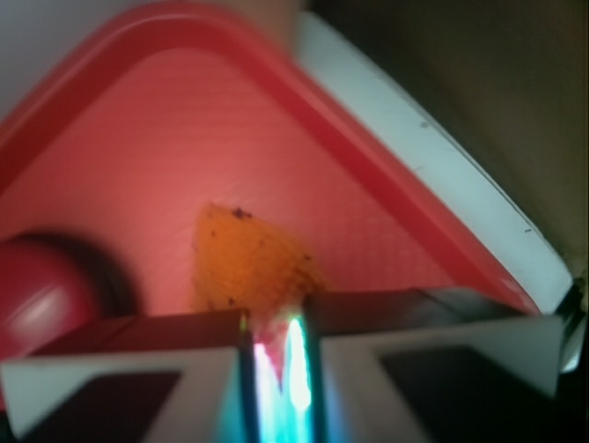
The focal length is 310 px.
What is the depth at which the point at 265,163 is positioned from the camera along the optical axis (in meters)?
0.16

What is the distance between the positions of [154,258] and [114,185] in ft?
0.15

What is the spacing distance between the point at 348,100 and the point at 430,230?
88mm

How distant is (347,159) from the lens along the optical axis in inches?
6.11

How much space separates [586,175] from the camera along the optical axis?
13.3cm

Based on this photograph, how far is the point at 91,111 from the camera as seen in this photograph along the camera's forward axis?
0.16m

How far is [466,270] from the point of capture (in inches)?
5.86

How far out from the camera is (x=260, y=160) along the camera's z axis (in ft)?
0.53

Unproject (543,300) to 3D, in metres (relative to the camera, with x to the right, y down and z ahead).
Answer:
(0.155, 0.044, 0.166)

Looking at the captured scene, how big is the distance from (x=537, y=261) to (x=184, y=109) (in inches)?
8.73

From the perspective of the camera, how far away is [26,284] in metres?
0.12

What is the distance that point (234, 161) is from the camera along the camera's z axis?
161 millimetres

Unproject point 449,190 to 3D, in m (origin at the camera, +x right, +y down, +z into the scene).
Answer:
(0.098, -0.020, 0.173)

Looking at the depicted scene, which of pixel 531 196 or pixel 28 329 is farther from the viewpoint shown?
pixel 531 196

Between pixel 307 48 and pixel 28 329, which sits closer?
pixel 28 329

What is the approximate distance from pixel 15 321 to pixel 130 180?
0.273 ft

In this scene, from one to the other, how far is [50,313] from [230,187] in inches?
3.87

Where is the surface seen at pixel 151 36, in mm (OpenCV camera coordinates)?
(-68, -101, 154)

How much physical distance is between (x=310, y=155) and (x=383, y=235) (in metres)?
0.06

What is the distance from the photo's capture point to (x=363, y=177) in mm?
155
